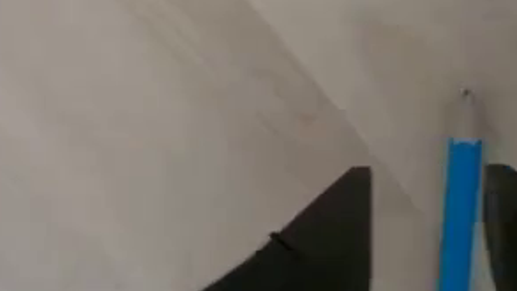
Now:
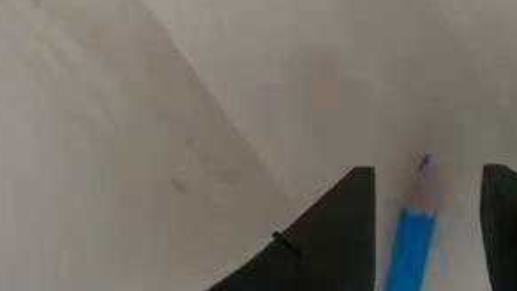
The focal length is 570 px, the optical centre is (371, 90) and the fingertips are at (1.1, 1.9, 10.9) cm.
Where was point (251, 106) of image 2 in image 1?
[322, 61]
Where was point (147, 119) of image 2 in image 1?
[246, 79]
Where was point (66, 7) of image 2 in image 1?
out of view
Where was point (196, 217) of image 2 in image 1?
[288, 157]
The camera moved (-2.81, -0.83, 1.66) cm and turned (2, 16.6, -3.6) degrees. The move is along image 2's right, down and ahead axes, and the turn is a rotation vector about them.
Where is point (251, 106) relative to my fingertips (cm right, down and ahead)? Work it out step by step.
In image 1: (322, 61)
Lens distortion: small
Without the rotation = (322, 61) rotated by (-2, -16.6, 3.6) degrees = (148, 71)
Parallax in x = 148 - 251 = -103 px
Pixels from centre = 148 - 371 = -223 px
Depth = (focal length * move right - pixels from centre * move ahead) / parallax = (570 * (-2.81) - (-223) * 1.66) / (-103) = (-1601.7 - (-370.18)) / (-103) = -1231.52 / (-103) = 12.0 cm
Right of the camera = (x - centre x) * depth / focal length = (251 - 371) * 12.0 / 570 = -2.5 cm
Down from the camera = (y - centre y) * depth / focal length = (106 - 90) * 12.0 / 570 = 0.3 cm
From the fingertips = (right, down, depth) - fingertips = (-2.5, 0.3, 12.0) - (1.1, 1.9, 10.9) = (-3.6, -1.6, 1.1) cm
Would the fingertips close on that exact spot? maybe
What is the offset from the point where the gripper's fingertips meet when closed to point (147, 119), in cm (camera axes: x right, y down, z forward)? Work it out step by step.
In image 1: (246, 79)
Lens distortion: small
Without the rotation = (246, 79) rotated by (-2, -16.6, 3.6) degrees = (56, 85)
Parallax in x = 56 - 147 = -91 px
Pixels from centre = 56 - 371 = -315 px
Depth = (focal length * move right - pixels from centre * move ahead) / parallax = (570 * (-2.81) - (-315) * 1.66) / (-91) = (-1601.7 - (-522.9)) / (-91) = -1078.8 / (-91) = 11.9 cm
Right of the camera = (x - centre x) * depth / focal length = (147 - 371) * 11.9 / 570 = -4.7 cm
Down from the camera = (y - centre y) * depth / focal length = (119 - 90) * 11.9 / 570 = 0.6 cm
From the fingertips = (right, down, depth) - fingertips = (-4.7, 0.6, 11.9) - (1.1, 1.9, 10.9) = (-5.8, -1.3, 1.0) cm
Would the fingertips close on that exact spot? no
